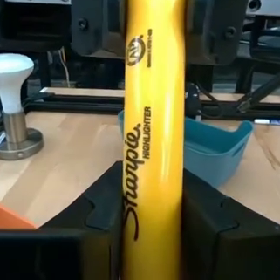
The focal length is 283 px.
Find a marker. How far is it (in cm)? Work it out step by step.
Pixel: (153, 97)
Opposite edges: (124, 122), (183, 124)
Apparent size = √((183 − 124)² + (124 − 122)²) = 59 px
Actual size ≈ 1.7 cm
Distance from the camera = focal length × actual size / apparent size = 283 × 1.7 / 59 = 8.2 cm
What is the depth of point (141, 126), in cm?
8.1
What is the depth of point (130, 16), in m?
0.086
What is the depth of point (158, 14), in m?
0.082
